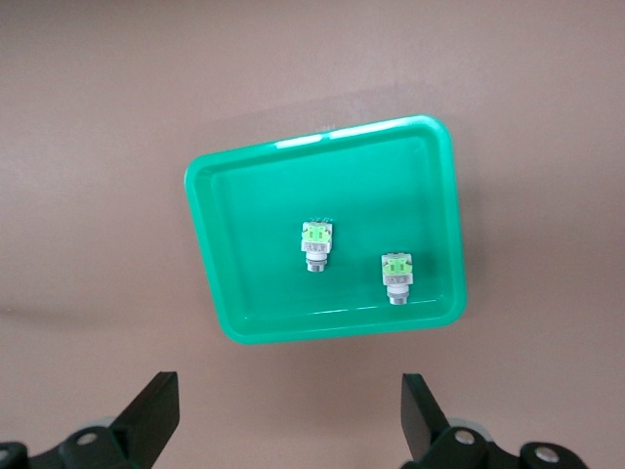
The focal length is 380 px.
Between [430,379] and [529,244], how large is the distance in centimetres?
23.5

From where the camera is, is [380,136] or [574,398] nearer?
[380,136]

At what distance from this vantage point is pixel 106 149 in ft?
1.717

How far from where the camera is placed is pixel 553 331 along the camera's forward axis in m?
0.504

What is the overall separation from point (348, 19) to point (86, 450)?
469 mm

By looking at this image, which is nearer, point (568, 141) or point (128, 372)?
point (568, 141)

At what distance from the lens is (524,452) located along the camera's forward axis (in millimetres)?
99

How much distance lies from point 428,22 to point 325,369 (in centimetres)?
47.9

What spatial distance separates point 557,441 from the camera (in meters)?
0.548

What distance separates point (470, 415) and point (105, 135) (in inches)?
25.94

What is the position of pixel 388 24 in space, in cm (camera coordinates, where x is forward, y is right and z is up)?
(43.1, 8.3, 24.5)

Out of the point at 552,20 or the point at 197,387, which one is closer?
the point at 552,20

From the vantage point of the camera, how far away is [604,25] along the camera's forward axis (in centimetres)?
40.3

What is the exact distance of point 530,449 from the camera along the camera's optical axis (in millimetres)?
99

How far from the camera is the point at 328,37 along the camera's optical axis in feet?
1.456

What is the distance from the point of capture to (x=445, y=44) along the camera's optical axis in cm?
42.9

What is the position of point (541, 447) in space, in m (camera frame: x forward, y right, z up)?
(0.099, 0.060, -0.055)

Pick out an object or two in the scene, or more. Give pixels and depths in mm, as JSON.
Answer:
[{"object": "tray", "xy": [244, 283], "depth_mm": 547}]
